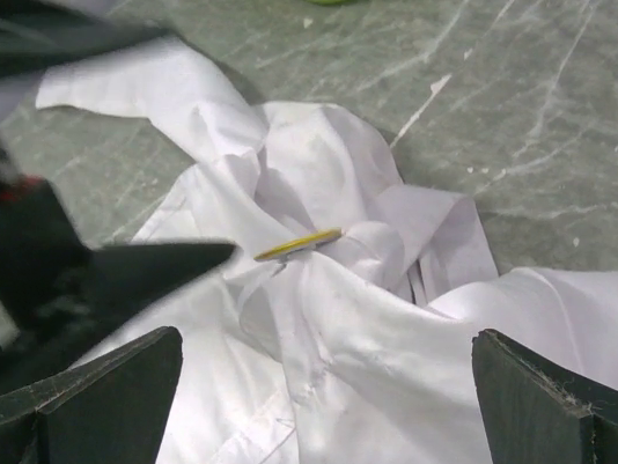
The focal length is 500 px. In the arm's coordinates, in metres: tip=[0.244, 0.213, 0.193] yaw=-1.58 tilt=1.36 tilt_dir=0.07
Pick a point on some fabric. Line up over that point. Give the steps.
Fabric: pixel (324, 459)
Where the gripper would land: (375, 380)
Gap right in the picture ≈ -0.027 m
Gap up in the picture ≈ -0.026 m
Picture right, in the arm's axes = (cos(yaw), sin(yaw)) = (cos(-1.58), sin(-1.58)) = (-0.009, -1.000)
Picture up, in the arm's axes = (-sin(yaw), cos(yaw)) = (1.000, -0.009)
Move = gap right · picture right + gap up · picture up = -0.027 · (-0.009, -1.000) + (-0.026) · (1.000, -0.009) = (-0.026, 0.027) m
Target = tip + move = (0.244, 0.213) + (-0.026, 0.027) = (0.218, 0.240) m
Length of the move = √((-0.026)² + 0.027²) = 0.037 m
Lined up already (within 0.02 m)? 0.037 ≥ 0.02, so no
